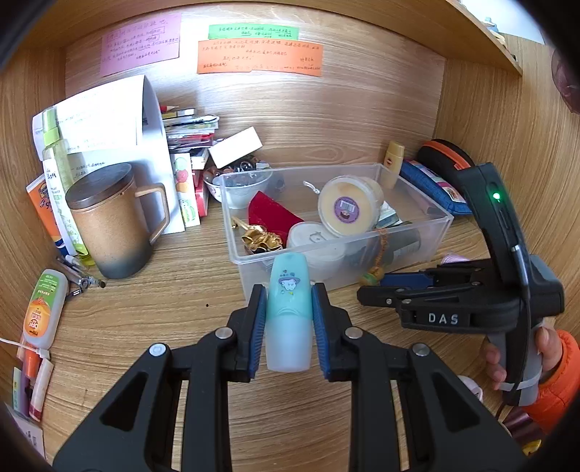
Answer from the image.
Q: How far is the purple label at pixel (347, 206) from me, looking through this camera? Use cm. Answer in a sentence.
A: Relative to the camera, the purple label at pixel (347, 206) sits at a depth of 22.6 cm.
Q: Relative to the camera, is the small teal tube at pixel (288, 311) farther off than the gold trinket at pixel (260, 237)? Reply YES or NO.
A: NO
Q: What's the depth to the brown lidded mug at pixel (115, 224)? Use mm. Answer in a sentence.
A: The brown lidded mug at pixel (115, 224) sits 175 mm from the camera.
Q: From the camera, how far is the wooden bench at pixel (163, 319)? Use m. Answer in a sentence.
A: The wooden bench at pixel (163, 319) lies at roughly 0.182 m from the camera.
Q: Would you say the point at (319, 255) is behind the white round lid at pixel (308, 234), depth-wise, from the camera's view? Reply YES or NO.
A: NO
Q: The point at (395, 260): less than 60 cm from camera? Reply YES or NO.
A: YES
